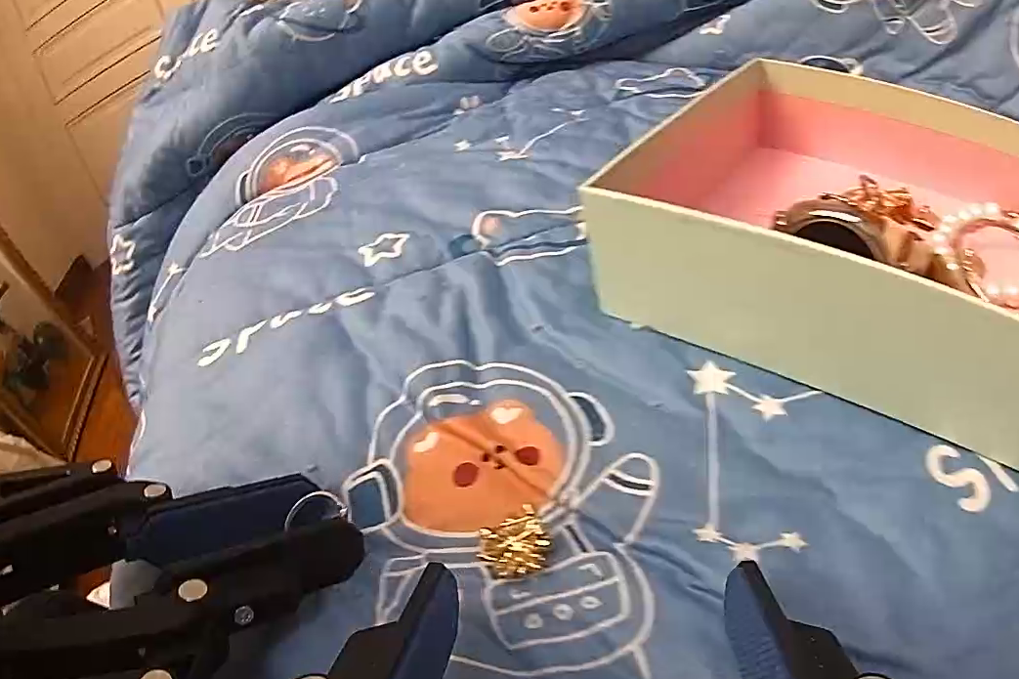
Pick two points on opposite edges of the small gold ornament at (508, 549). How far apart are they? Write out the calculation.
Physical size ≈ 1.7 cm
Opposite edges: (483, 563), (545, 531)
Apparent size = sqrt((545 - 483)^2 + (563 - 531)^2) = 70 px
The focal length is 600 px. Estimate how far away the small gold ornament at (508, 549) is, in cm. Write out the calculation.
Depth = focal length * physical size / apparent size = 600 * 1.7 / 70 = 14.6 cm
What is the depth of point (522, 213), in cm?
24.6
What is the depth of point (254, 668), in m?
0.124
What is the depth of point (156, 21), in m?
1.285
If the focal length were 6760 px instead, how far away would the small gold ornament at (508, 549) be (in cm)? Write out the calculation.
Depth = focal length * physical size / apparent size = 6760 * 1.7 / 70 = 164.2 cm
